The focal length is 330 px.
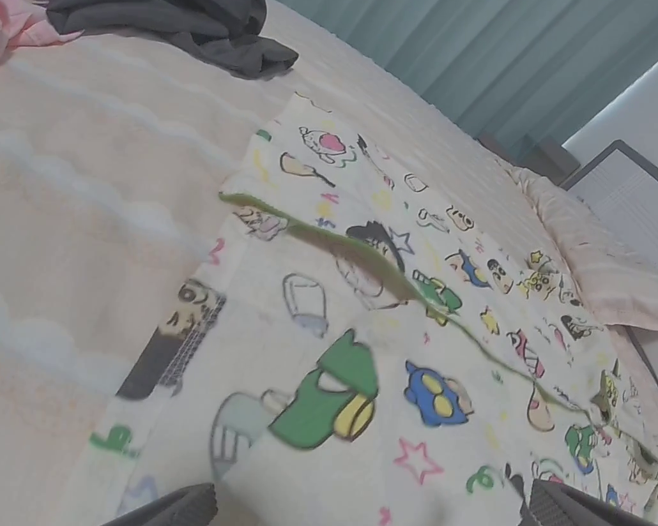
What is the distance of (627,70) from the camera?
112.9cm

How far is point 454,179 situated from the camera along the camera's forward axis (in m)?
0.526

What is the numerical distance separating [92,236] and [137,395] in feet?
0.243

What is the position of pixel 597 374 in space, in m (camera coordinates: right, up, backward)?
(0.315, -0.120, -0.297)

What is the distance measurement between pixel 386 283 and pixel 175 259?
0.120 meters

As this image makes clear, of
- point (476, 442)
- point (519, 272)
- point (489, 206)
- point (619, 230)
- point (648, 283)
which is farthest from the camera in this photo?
point (619, 230)

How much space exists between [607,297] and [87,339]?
32.95 inches

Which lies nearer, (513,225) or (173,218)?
(173,218)

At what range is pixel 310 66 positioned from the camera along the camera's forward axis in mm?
512

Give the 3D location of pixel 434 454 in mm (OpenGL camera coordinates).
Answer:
(50, -90, -135)

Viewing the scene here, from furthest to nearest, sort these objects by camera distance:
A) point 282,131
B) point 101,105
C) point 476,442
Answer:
point 282,131 > point 101,105 > point 476,442

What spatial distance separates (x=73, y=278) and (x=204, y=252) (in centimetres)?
5.9

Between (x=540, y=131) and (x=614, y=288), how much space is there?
4.101ft

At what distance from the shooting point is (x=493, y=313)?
0.840 ft

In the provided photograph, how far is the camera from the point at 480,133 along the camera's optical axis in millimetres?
1534

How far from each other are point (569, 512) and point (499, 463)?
120 mm

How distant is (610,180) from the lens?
3.460 feet

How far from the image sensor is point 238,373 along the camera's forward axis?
0.118 m

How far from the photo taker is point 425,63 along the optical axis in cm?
133.0

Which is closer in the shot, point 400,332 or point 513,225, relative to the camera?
point 400,332

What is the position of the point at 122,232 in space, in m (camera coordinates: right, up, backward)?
(-0.091, 0.016, -0.138)

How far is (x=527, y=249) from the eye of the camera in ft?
1.725

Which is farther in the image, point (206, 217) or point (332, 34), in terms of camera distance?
point (332, 34)
